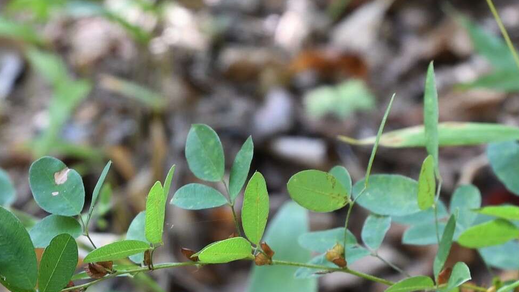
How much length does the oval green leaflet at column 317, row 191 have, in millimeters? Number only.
12
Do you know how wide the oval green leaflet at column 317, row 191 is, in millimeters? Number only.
8
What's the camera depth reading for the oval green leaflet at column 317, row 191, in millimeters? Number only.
270
